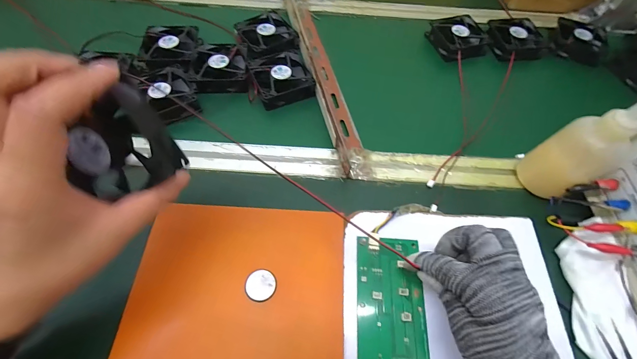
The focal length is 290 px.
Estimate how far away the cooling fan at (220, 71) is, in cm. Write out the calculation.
Endpoints: (190, 70), (247, 70)
Real span ~ 8.6 cm
Apparent span = 247 - 190 = 57 px
Depth = focal length * real span / apparent span = 290 * 8.6 / 57 = 43.8 cm
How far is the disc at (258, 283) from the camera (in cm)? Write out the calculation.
Endpoints: (261, 268), (261, 302)
Real span ~ 3.3 cm
Apparent span = 302 - 268 = 34 px
Depth = focal length * real span / apparent span = 290 * 3.3 / 34 = 28.1 cm
